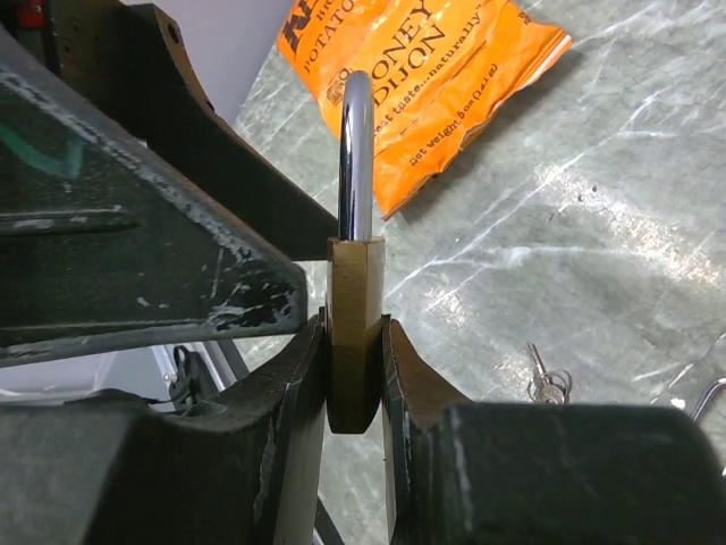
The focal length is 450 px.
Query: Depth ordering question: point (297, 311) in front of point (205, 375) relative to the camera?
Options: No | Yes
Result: Yes
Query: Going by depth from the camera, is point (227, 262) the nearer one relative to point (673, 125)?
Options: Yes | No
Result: Yes
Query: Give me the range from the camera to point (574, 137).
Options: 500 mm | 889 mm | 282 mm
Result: 282 mm
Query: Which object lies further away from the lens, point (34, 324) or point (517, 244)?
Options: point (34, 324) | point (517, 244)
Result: point (517, 244)
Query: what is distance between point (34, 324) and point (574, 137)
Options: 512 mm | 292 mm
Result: 292 mm
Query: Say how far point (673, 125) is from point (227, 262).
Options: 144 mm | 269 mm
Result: 269 mm
